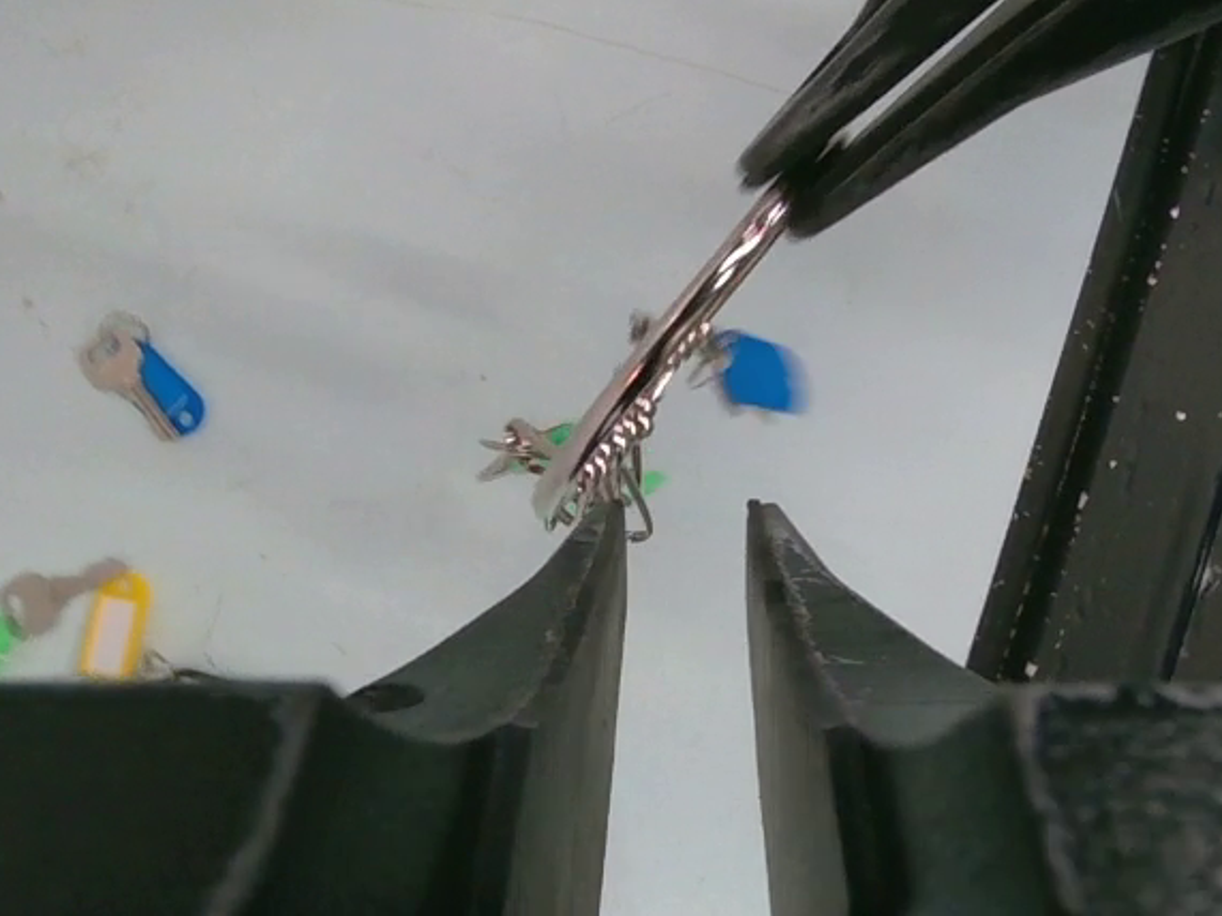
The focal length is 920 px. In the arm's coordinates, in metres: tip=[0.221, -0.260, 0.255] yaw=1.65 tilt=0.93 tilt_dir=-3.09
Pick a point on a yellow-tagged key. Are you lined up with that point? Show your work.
Yellow-tagged key: pixel (118, 611)
Where the gripper would land, going straight down: (670, 484)
Error right in the picture ≈ -0.228 m
Error up in the picture ≈ -0.051 m
Picture right, in the arm's axes = (cos(yaw), sin(yaw)) = (cos(1.65), sin(1.65)) = (-0.079, 0.997)
Picture up, in the arm's axes = (-sin(yaw), cos(yaw)) = (-0.997, -0.079)
Move = error right · picture right + error up · picture up = -0.228 · (-0.079, 0.997) + (-0.051) · (-0.997, -0.079) = (0.069, -0.223) m
New position = tip + move = (0.221, -0.260) + (0.069, -0.223) = (0.290, -0.483) m
Distance to move = √(0.069² + (-0.223)²) = 0.233 m
Lined up (within 0.02 m)? 0.233 ≥ 0.02, so no
